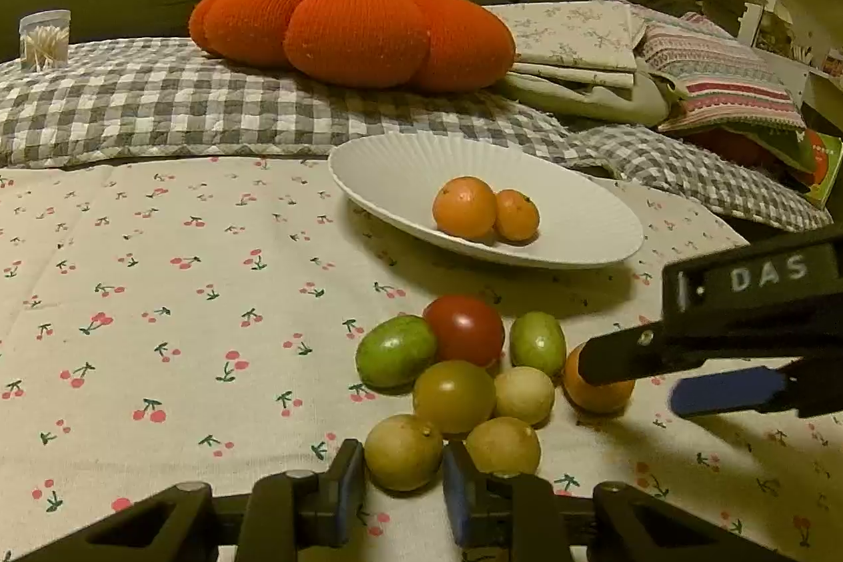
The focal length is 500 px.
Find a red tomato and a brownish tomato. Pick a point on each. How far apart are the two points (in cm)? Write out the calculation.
Red tomato: pixel (465, 330), depth ~ 20.5 cm
Brownish tomato: pixel (455, 395), depth ~ 17.7 cm
Offset in the image plane ~ 2.4 cm
Depth offset = 20.5 - 17.7 = 2.8 cm
Straight-line distance = sqrt(offset in the image plane**2 + depth offset**2) = sqrt(2.4**2 + 2.8**2) = 3.7 cm
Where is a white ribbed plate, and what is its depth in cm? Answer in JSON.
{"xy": [402, 170], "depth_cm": 35.2}
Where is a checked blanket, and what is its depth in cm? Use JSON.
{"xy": [143, 107], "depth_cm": 34.5}
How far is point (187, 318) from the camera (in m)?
0.216
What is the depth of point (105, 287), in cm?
22.4
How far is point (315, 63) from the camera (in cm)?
37.1
